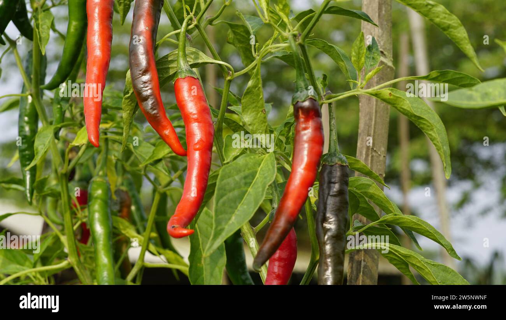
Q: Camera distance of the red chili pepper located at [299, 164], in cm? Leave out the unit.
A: 46.3
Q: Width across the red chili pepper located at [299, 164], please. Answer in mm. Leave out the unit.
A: 15
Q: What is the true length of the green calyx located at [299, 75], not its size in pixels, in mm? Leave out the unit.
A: 43
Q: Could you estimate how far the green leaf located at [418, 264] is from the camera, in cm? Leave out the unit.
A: 53.2
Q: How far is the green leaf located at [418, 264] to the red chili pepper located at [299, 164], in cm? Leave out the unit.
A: 13.4
